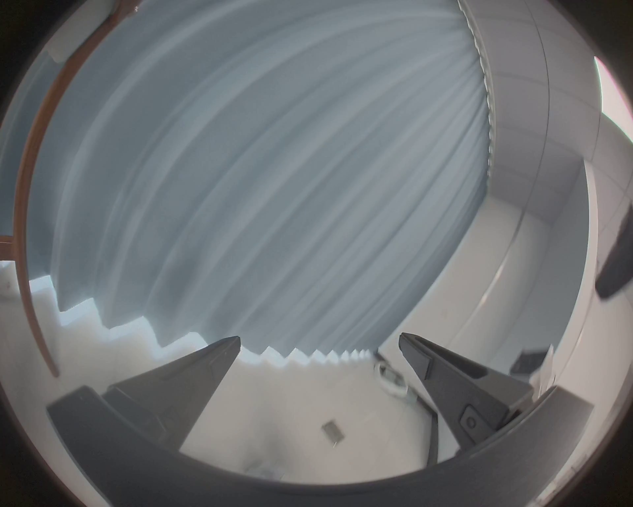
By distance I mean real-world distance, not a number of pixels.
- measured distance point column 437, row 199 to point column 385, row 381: 62.7 inches
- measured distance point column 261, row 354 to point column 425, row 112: 54.9 inches
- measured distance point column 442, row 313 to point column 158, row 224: 93.3 inches
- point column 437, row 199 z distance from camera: 35.3 inches
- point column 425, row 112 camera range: 21.1 inches
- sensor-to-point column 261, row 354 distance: 31.0 inches
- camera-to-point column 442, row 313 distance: 64.3 inches
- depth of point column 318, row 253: 25.2 inches
